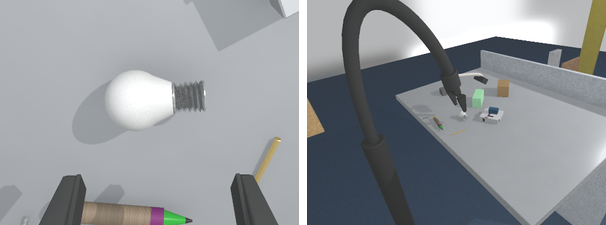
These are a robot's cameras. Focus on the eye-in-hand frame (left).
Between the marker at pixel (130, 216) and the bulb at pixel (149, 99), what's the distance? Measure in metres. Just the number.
0.116

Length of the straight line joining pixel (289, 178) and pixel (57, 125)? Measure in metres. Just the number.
0.167

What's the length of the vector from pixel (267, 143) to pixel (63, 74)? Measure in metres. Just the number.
0.136

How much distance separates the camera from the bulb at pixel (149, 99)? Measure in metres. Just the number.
0.146

